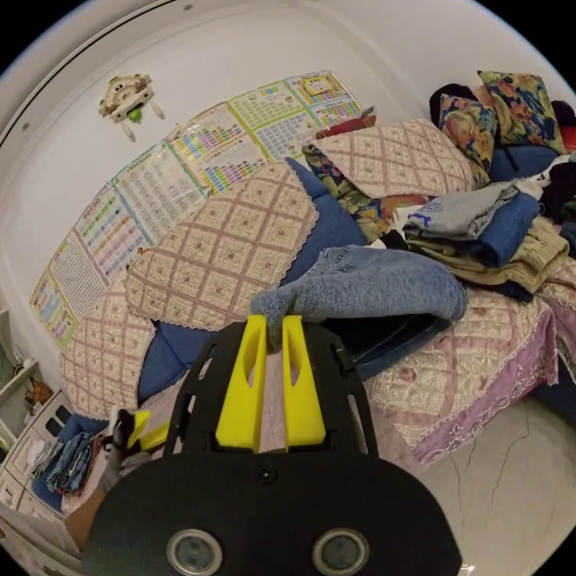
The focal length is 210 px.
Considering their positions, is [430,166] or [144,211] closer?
[430,166]

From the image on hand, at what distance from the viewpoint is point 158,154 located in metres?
1.401

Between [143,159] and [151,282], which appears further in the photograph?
[143,159]

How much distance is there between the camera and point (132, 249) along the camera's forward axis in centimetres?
152.4

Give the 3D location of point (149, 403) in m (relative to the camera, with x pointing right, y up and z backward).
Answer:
(-0.924, -0.734, -1.032)

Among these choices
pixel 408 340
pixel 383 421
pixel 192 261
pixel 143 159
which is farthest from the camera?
pixel 143 159

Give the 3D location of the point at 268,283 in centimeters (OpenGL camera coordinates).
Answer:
(-9.8, 2.4, -106.2)

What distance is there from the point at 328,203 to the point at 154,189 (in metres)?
1.440

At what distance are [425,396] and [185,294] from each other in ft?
3.920

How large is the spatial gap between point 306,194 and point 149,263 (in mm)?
1072

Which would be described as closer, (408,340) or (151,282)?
(408,340)

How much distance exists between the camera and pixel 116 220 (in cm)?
143.3

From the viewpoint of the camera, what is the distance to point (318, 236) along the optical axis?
113.6 centimetres

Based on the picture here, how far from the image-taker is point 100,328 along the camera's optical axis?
3.600 ft

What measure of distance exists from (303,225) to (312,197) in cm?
22.8

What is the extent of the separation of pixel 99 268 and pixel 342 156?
2.239 meters

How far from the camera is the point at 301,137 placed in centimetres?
162.9

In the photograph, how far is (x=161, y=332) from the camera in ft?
3.880

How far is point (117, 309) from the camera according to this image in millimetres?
1132

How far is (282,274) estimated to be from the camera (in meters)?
1.086

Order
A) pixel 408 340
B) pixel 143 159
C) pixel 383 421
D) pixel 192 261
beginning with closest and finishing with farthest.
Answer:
pixel 383 421 < pixel 408 340 < pixel 192 261 < pixel 143 159

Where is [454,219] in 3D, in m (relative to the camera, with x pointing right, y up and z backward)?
(0.478, 0.215, -0.471)

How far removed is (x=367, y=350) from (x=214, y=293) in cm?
87.4
